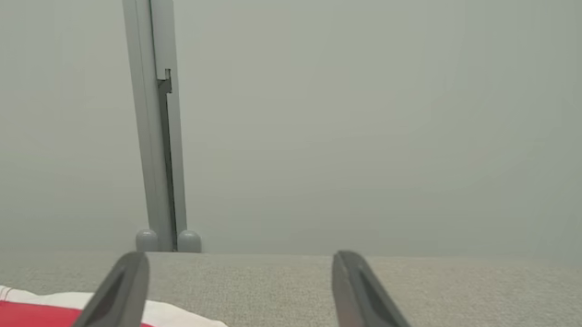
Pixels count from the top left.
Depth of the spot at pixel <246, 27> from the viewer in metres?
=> 0.651
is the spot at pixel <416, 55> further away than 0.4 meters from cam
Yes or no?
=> Yes.
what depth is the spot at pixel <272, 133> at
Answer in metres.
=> 0.695
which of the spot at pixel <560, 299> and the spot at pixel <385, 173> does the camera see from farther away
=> spot at pixel <385, 173>
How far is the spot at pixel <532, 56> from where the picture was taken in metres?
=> 0.676
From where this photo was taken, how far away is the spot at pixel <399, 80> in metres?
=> 0.678
